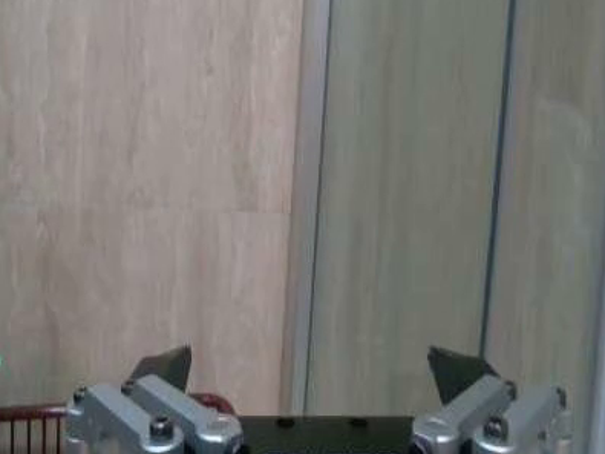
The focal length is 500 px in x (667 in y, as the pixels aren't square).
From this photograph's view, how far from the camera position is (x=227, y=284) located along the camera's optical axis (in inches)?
30.05

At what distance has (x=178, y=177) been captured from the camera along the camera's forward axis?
71.7 cm

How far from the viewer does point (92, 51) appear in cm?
65.3

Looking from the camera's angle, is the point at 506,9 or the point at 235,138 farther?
the point at 235,138

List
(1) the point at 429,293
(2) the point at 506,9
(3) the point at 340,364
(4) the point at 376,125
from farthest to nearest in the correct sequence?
(3) the point at 340,364 > (4) the point at 376,125 > (1) the point at 429,293 > (2) the point at 506,9

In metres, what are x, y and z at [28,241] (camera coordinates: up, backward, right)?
(-0.014, -0.652, -0.365)

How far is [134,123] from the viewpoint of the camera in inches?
26.97

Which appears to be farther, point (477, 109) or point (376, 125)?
point (376, 125)

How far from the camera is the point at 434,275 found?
1.722 feet

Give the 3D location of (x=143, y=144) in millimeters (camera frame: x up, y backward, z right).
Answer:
(87, -693, -225)

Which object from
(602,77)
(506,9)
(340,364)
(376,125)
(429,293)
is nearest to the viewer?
(602,77)

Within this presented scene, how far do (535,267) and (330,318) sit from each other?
1.127 ft

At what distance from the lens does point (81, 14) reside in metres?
0.643

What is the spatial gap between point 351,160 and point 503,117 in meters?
0.263

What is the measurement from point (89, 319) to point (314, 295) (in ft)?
1.075

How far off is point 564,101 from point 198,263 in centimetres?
50.9

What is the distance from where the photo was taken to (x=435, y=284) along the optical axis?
52.2 centimetres

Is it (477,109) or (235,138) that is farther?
(235,138)

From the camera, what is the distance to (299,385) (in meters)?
0.777

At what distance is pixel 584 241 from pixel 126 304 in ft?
1.873

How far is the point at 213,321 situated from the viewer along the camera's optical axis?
76.1cm

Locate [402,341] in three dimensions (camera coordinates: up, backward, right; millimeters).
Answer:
(-95, -570, 112)

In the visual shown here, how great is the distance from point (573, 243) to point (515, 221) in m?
0.048
